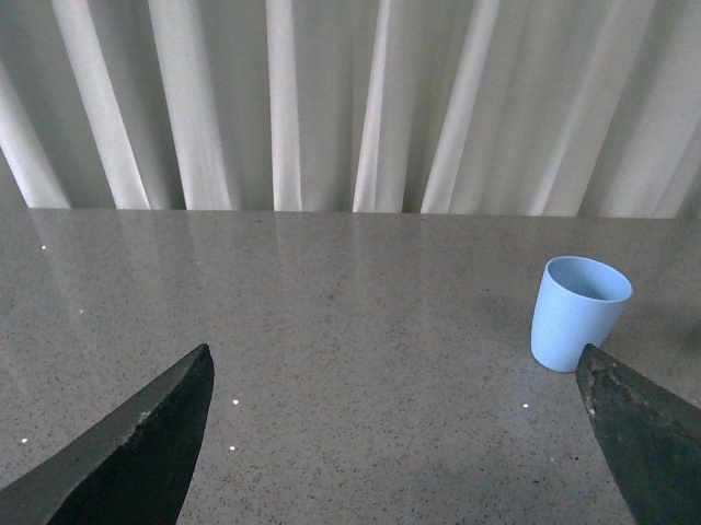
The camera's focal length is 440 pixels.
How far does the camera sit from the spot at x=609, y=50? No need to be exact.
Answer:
60 centimetres
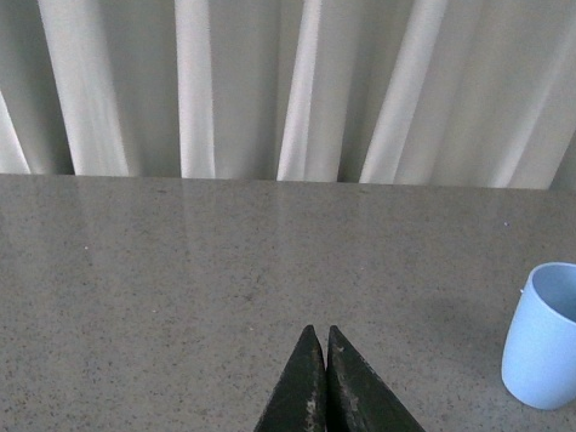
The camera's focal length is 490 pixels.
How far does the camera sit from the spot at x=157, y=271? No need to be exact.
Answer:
50 centimetres
